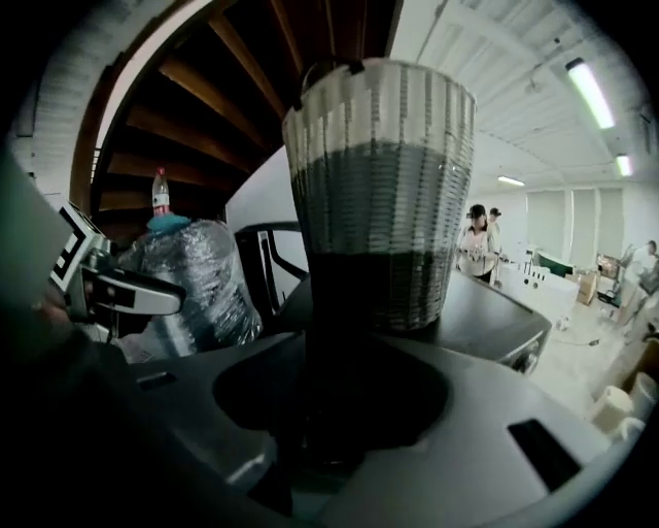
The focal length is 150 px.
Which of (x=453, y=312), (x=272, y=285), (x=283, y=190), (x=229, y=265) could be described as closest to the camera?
(x=453, y=312)

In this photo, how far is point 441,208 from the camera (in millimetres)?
202

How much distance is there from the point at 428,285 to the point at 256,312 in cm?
76.9

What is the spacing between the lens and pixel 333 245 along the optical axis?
0.833 ft

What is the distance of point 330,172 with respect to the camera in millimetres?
215

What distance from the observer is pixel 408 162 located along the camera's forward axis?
6.88 inches

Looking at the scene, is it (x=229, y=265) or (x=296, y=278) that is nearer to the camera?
(x=229, y=265)

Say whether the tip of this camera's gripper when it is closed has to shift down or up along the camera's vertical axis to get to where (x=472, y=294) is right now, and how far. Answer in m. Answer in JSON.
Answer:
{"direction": "down", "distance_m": 0.041}

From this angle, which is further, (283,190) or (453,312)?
(283,190)

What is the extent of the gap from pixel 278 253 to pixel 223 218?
42.71 inches

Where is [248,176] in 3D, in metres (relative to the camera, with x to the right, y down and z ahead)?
(-0.879, -0.862, 1.398)

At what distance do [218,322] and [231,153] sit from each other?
4.460 ft

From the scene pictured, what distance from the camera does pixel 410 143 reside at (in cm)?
16.4

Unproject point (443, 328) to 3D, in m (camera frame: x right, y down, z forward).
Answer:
(0.202, 0.126, 0.235)

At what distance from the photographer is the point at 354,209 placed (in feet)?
0.71

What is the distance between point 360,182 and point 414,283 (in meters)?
0.18

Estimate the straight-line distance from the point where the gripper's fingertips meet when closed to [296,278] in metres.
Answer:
0.99

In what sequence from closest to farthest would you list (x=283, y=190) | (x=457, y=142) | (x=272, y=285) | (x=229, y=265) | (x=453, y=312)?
(x=457, y=142) < (x=453, y=312) < (x=229, y=265) < (x=272, y=285) < (x=283, y=190)

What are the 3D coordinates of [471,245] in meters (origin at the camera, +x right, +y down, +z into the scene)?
(1.515, -0.146, 1.369)

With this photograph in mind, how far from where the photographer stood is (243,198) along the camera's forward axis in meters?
1.46

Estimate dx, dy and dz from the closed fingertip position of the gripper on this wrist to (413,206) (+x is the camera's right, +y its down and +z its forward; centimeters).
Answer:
(12.0, -12.6, 9.1)

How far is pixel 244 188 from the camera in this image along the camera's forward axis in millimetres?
1431

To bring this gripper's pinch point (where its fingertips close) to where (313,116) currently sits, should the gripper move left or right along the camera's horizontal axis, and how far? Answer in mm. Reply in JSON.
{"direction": "left", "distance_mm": 24}

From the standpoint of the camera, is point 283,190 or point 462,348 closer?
point 462,348

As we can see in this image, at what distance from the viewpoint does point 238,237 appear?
1.01 metres

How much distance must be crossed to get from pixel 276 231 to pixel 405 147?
980 millimetres

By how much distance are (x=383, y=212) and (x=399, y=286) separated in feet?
0.38
